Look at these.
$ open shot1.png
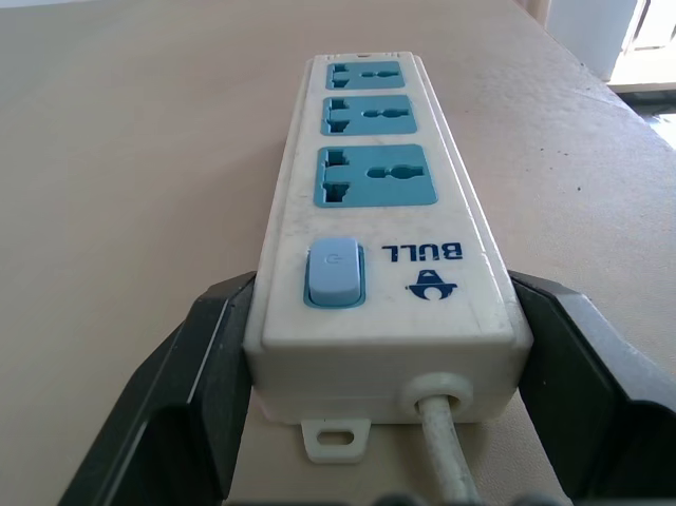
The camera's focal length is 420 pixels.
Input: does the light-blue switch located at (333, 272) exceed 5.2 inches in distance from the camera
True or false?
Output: False
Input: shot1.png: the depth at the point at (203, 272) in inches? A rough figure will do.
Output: Around 6 inches.
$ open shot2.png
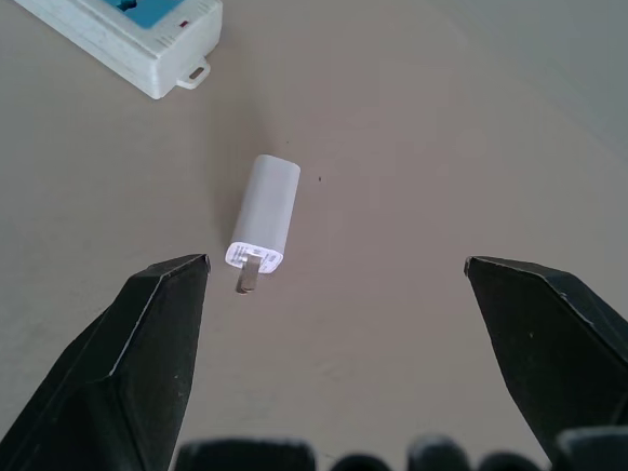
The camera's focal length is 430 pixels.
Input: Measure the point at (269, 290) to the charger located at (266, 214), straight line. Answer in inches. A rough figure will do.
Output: Roughly 2 inches in a straight line.
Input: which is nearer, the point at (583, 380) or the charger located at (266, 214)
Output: It looks like the point at (583, 380) is nearer.
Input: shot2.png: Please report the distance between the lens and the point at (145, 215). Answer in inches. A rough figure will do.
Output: Maybe 8 inches.
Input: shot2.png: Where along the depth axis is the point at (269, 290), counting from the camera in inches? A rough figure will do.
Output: 9 inches from the camera.
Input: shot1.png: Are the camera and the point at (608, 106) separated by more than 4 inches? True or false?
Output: True
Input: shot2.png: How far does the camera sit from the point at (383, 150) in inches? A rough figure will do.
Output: I'd estimate 11 inches.
